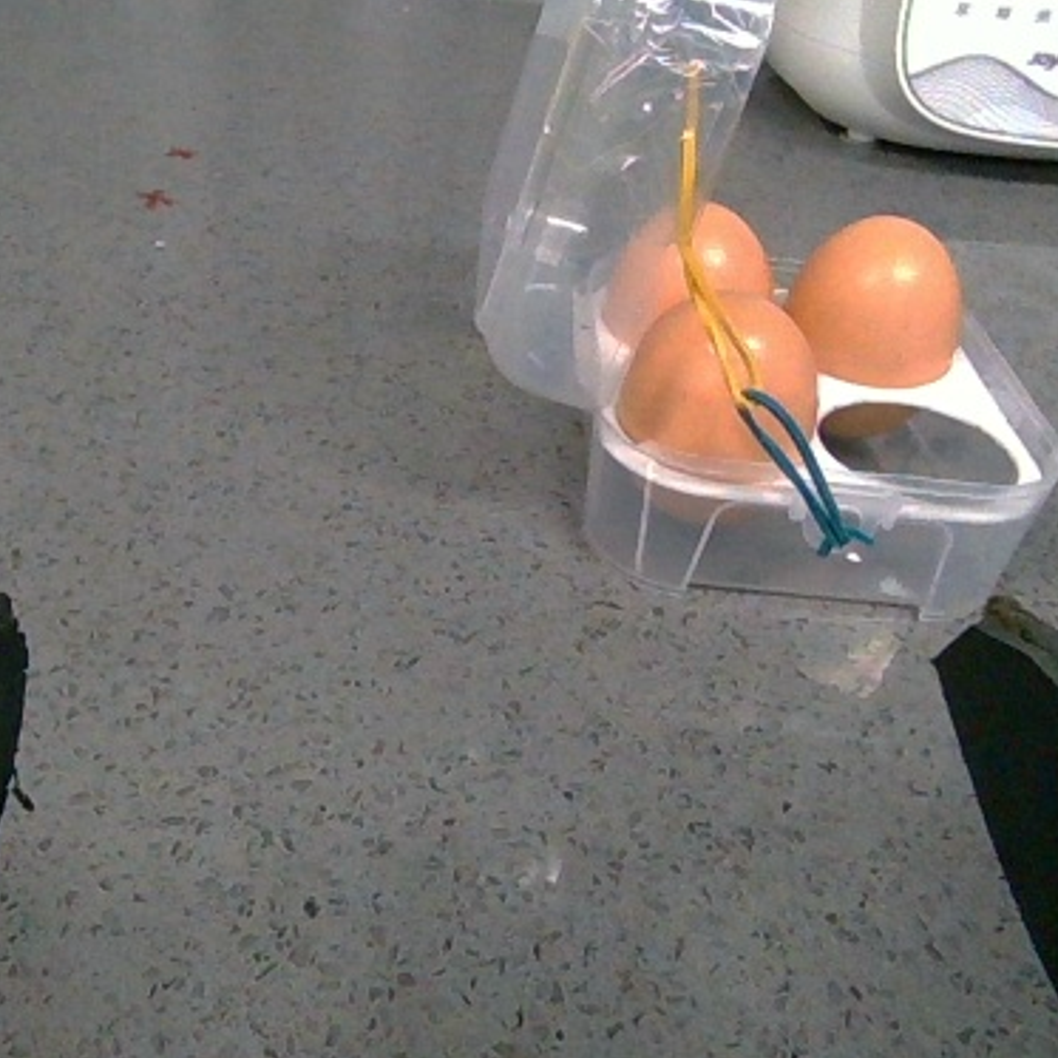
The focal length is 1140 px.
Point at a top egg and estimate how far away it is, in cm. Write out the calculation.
Pixel: (875, 299)
Opposite edges: (841, 229), (922, 385)
Span in pixels = √((922 − 841)² + (385 − 229)²) = 176 px
Real span ≈ 4.3 cm
Depth = focal length × real span ÷ span in pixels = 1140 × 4.3 ÷ 176 = 27.9 cm
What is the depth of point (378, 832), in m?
0.19
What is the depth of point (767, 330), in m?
0.24
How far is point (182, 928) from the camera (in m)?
0.18
